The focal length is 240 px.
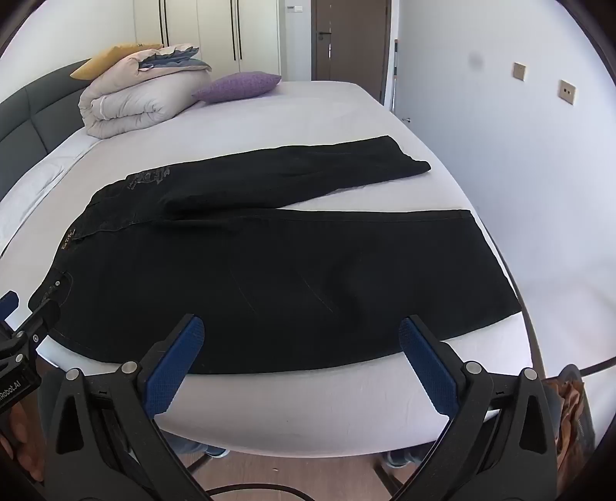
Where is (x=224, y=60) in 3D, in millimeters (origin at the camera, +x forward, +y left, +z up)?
(2070, 993, 2386)

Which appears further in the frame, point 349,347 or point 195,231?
point 195,231

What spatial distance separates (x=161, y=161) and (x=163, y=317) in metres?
0.513

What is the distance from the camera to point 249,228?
32.1 cm

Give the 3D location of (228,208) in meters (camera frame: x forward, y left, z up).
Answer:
(0.348, 0.118, 0.072)

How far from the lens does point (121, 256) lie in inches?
11.51

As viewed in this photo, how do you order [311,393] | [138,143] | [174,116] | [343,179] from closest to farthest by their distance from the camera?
1. [311,393]
2. [343,179]
3. [138,143]
4. [174,116]

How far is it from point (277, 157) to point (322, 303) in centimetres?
32.7

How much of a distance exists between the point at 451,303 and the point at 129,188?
2.070 ft

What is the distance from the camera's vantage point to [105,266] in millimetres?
279

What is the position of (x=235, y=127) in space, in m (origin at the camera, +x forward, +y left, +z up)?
(0.664, 0.226, 0.411)

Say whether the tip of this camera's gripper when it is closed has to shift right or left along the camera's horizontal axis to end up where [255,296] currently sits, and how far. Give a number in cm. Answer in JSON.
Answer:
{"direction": "left", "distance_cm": 5.6}

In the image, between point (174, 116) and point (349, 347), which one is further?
point (174, 116)

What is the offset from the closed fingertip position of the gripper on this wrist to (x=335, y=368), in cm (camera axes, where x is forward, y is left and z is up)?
(7.7, -2.7, -6.9)

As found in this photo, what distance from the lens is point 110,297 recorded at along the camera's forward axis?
0.246 m

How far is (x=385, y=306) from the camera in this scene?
0.242m

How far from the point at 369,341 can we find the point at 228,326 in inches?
5.66

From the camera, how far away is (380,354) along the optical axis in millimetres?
210

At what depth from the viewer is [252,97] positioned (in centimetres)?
105.0

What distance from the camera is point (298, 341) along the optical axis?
222 millimetres

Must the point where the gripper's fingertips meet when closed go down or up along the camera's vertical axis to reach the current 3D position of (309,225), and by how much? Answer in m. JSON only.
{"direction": "up", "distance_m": 0.078}

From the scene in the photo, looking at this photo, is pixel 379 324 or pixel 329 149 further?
pixel 329 149

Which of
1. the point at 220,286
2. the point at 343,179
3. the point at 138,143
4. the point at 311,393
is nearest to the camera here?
the point at 311,393

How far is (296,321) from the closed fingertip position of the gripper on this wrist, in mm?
111

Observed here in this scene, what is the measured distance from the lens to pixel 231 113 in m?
0.818

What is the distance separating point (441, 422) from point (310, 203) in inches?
13.07

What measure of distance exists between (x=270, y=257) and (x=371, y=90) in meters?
3.982
